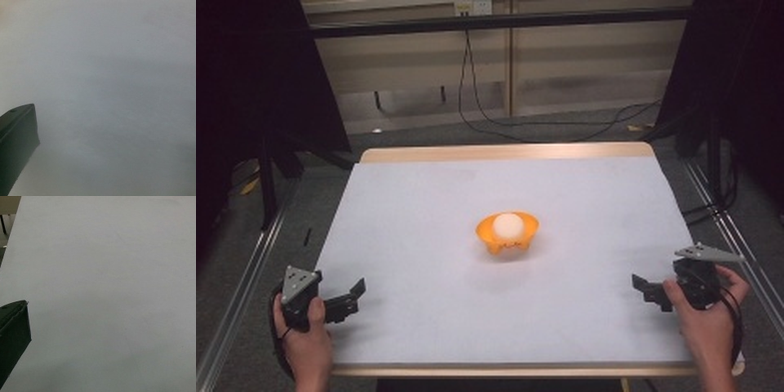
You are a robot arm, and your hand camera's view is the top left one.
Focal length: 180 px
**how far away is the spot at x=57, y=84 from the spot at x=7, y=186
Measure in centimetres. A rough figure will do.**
10

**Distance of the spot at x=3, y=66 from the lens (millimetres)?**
178

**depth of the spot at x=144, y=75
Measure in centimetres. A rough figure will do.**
15

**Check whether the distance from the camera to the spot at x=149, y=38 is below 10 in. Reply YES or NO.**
YES

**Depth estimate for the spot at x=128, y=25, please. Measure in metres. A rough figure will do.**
0.18

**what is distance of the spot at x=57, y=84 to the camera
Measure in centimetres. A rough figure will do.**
16

